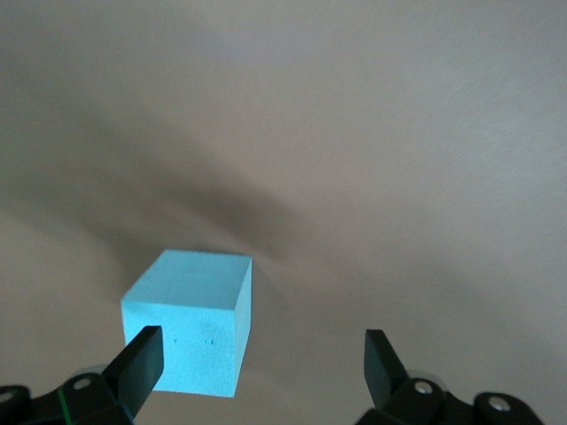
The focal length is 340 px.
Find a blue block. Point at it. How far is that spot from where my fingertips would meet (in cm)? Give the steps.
Where the fingertips would meet: pixel (264, 346), depth ≈ 16.4 cm
Blue block: pixel (196, 294), depth ≈ 17.5 cm
Ahead = object depth - fingertip depth = 17.5 - 16.4 = 1.1 cm
Right of the fingertips ≈ -3.6 cm
Down from the fingertips ≈ -2.2 cm
Straight-line distance = √(ahead² + right² + down²) = √(1.1² + (-3.6)² + (-2.2)²) = 4.4 cm
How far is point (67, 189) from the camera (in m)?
0.212
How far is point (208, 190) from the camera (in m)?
0.208
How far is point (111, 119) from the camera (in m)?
0.194
